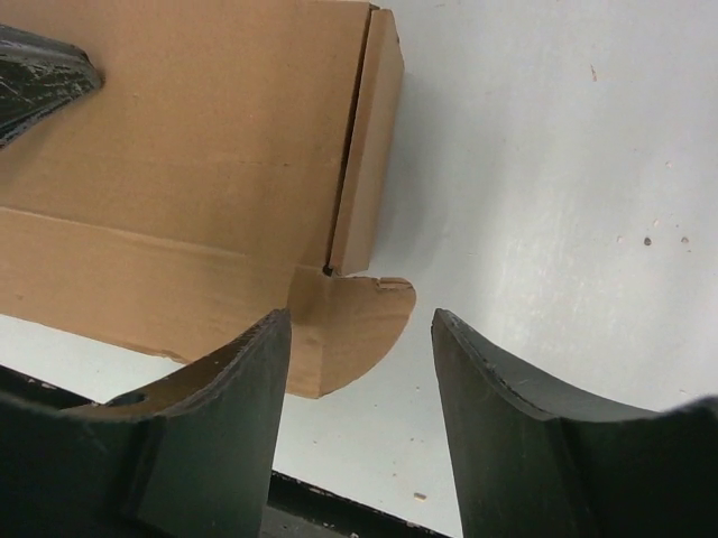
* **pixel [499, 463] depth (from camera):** 7.9 cm
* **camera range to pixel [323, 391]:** 16.4 cm
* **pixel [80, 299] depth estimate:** 18.5 cm
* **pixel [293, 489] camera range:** 21.9 cm
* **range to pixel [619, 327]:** 17.9 cm
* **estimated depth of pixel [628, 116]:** 17.6 cm
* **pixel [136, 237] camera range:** 17.3 cm
